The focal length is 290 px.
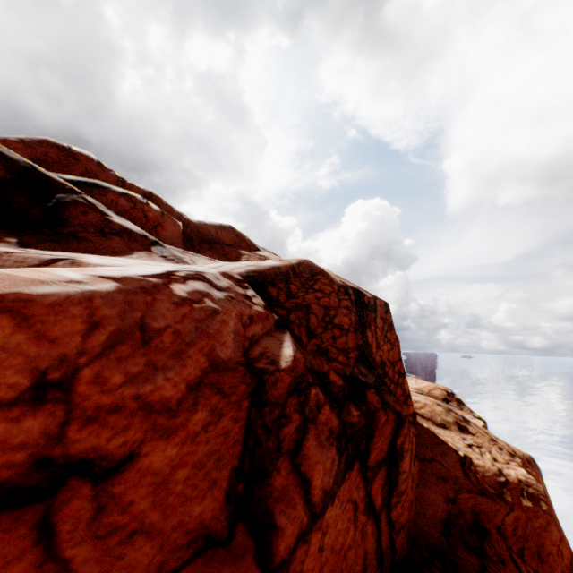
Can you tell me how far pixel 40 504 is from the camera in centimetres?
310

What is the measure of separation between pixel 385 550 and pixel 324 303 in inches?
241

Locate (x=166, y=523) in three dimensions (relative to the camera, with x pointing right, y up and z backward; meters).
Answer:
(-1.61, -3.17, -3.84)

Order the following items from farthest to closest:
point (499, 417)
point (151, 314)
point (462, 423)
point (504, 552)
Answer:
point (499, 417) > point (462, 423) > point (504, 552) > point (151, 314)

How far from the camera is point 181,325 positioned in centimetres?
444

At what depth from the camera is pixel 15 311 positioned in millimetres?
2893

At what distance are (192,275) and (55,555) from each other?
4247 millimetres

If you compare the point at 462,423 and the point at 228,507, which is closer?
the point at 228,507

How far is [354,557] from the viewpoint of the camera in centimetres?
573

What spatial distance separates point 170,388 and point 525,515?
12885 mm

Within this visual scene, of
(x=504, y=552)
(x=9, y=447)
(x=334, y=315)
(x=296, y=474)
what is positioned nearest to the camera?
(x=9, y=447)

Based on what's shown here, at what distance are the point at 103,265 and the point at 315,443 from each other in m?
6.68

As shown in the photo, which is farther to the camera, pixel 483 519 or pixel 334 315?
pixel 483 519

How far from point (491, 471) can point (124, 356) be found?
13.9m

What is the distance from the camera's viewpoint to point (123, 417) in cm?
356

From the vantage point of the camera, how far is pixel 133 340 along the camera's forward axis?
375 centimetres

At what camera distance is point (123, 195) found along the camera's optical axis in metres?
15.0

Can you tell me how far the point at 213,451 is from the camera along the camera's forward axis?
436cm

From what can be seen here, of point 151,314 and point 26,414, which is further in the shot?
point 151,314

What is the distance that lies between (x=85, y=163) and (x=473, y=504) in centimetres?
2441

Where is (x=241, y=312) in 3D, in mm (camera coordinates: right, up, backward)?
(-910, -532, -5766)

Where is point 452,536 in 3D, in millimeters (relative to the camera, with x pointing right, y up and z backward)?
(5185, -7813, -8945)

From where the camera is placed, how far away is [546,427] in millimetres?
71125
